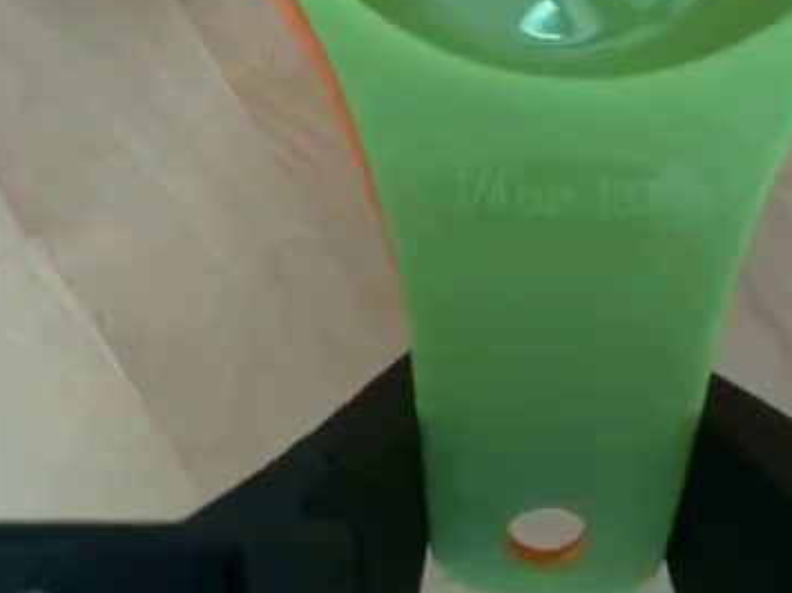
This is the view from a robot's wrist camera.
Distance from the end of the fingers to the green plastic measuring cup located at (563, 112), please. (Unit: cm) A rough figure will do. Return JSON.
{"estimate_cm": 6}
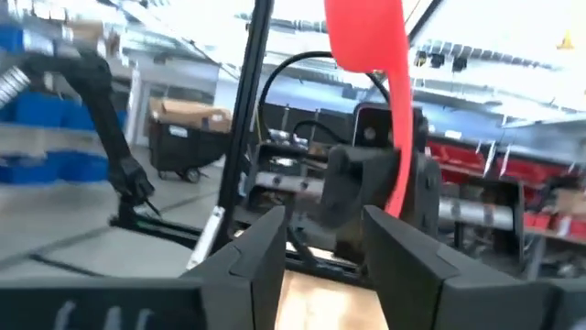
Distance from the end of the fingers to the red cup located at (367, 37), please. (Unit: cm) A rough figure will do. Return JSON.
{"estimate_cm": 8}
